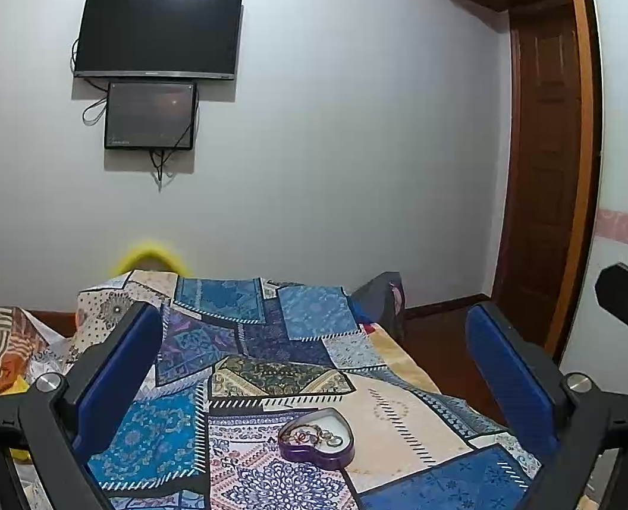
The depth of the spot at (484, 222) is 221 centimeters.
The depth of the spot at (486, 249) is 228 centimeters.
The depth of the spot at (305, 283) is 187 centimeters.
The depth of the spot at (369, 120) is 174 centimeters.
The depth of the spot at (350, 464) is 43 centimeters.
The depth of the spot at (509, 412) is 9 centimeters.
